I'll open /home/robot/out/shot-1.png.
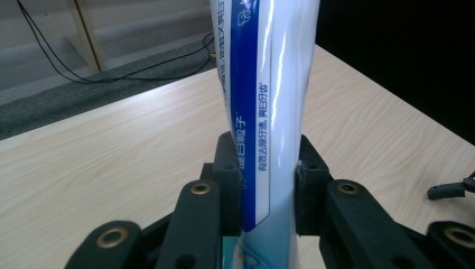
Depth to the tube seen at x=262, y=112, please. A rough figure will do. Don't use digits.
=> eight centimetres
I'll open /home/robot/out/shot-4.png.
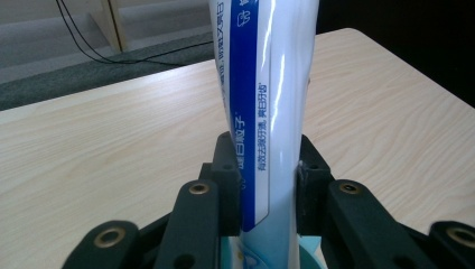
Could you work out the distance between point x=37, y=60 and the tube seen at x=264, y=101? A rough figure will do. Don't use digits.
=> one hundred fifty-five centimetres
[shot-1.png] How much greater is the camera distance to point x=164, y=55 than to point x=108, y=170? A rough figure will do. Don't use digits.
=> one hundred twenty-eight centimetres
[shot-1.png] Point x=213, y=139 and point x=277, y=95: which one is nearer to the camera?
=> point x=277, y=95
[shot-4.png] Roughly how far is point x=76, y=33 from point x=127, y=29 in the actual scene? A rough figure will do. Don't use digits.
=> twenty-seven centimetres
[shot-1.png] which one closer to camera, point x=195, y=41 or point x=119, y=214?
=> point x=119, y=214
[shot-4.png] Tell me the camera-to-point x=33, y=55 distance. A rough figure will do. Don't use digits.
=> one hundred twenty-one centimetres
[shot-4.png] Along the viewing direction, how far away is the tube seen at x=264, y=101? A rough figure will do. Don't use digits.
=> eight centimetres
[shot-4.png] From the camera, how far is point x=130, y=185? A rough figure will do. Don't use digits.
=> twenty-four centimetres
